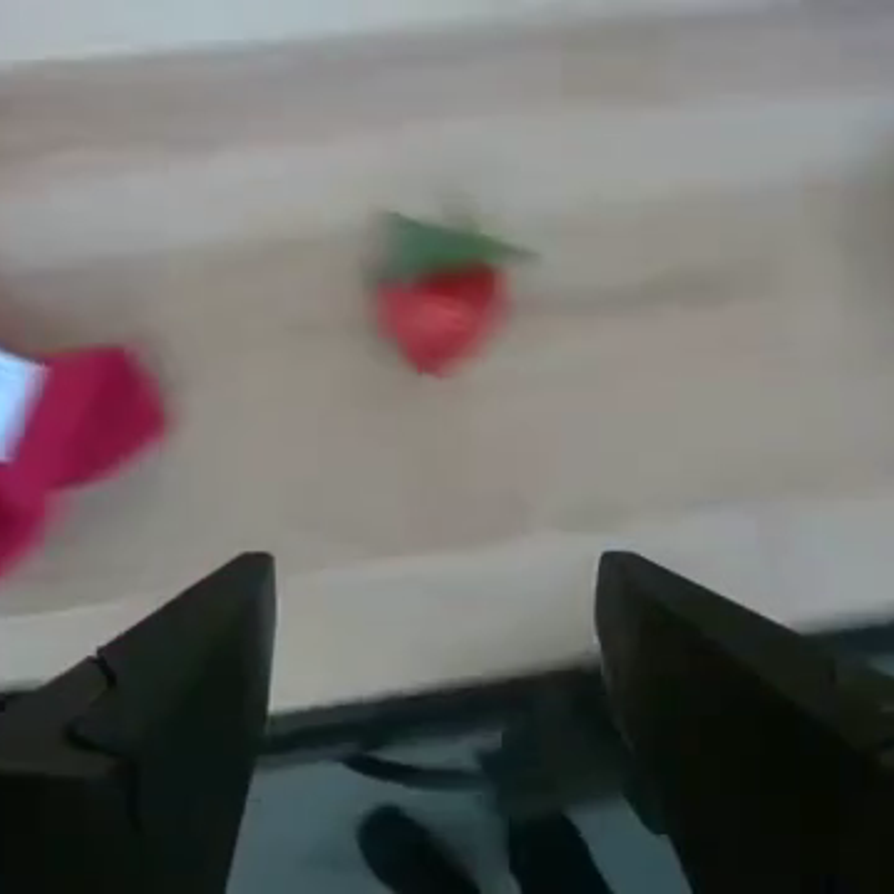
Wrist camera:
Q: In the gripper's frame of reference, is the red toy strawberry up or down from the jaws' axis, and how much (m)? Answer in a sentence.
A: Aligning the fingers with the red toy strawberry, as seen in the wrist camera, takes a vertical move of 0.031 m up.
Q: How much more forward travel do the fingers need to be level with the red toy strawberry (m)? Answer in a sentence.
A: Counting only the direction the gripper points, the red toy strawberry is ahead of the jaw tips by 0.094 m.
